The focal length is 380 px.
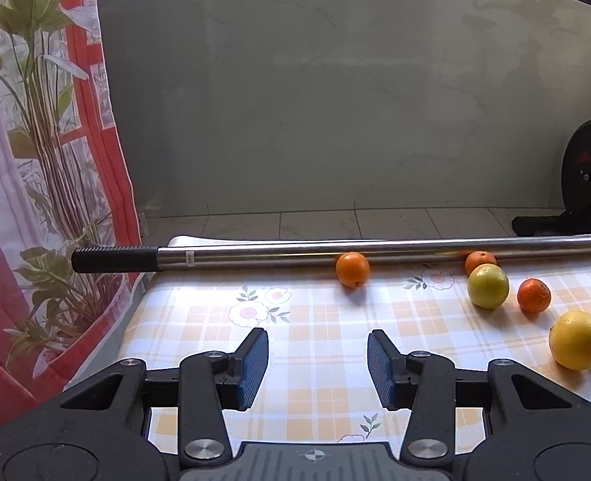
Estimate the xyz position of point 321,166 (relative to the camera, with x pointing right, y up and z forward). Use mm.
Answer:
(96, 282, 1433)

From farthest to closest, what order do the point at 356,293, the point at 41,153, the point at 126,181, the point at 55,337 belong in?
the point at 126,181 > the point at 55,337 > the point at 41,153 > the point at 356,293

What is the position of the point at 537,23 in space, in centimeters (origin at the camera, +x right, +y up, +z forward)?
(91.5, 84.5, 106.1)

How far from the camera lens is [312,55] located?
47.36 inches

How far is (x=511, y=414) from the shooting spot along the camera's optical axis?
62mm

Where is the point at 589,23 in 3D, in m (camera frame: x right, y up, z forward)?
(1.193, 0.913, 1.013)

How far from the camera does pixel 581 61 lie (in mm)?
1111

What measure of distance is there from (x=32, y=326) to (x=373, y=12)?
4.288 feet

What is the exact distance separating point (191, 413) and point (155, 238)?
144.7cm

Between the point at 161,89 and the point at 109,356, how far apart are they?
964 mm

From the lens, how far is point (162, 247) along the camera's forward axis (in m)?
0.44

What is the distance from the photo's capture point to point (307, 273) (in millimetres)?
429

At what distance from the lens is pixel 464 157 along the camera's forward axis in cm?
139.2

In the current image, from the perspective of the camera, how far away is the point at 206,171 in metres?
1.44

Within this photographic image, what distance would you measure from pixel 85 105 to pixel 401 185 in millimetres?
1186

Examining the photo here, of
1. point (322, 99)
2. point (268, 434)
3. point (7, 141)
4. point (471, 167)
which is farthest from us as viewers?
point (471, 167)

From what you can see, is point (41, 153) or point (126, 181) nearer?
point (41, 153)

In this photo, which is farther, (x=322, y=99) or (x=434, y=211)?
(x=434, y=211)

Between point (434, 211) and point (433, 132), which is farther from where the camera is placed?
point (434, 211)

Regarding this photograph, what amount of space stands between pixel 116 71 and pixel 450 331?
1.40 metres

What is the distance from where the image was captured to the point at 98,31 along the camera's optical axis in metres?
0.63

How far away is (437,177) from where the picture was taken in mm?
1444

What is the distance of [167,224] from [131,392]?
4.938 feet
